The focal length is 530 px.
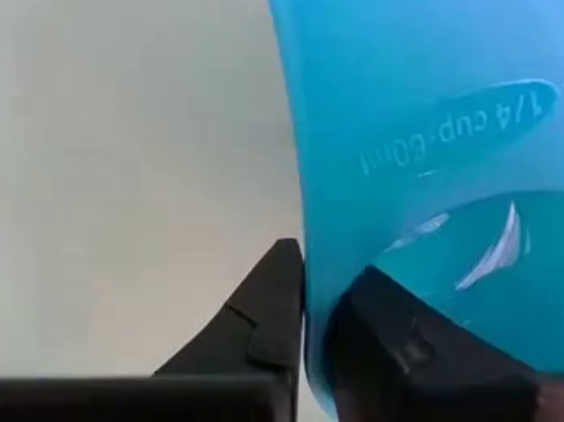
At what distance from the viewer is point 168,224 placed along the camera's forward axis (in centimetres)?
15.2

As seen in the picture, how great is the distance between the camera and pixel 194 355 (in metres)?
0.06

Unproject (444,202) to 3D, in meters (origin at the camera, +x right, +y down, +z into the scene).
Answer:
(0.030, -0.002, 0.101)

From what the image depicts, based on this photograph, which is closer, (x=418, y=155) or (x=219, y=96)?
(x=418, y=155)

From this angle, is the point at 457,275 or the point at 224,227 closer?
the point at 457,275

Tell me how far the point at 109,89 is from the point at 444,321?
0.357 ft

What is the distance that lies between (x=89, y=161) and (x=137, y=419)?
0.13 meters

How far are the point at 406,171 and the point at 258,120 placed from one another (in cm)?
5.1

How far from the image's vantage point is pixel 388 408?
0.07 metres

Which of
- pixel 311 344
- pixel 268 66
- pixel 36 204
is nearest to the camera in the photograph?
pixel 311 344

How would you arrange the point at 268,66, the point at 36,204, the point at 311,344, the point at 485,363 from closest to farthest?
the point at 485,363
the point at 311,344
the point at 268,66
the point at 36,204

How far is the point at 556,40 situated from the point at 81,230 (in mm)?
133

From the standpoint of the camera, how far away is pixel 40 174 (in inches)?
6.08

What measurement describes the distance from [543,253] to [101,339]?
13.0cm

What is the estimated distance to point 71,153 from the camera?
0.493 ft

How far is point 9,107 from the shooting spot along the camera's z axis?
0.15 meters

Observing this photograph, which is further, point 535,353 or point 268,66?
point 268,66

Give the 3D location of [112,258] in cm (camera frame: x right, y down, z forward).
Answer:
(-5.1, 1.4, 15.9)

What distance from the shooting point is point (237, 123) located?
14.0 cm

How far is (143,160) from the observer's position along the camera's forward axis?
5.79 inches

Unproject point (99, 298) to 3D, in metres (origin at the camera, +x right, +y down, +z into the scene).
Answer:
(-0.056, 0.027, 0.165)

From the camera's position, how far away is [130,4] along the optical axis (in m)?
0.13

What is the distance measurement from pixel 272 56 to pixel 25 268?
0.10 meters
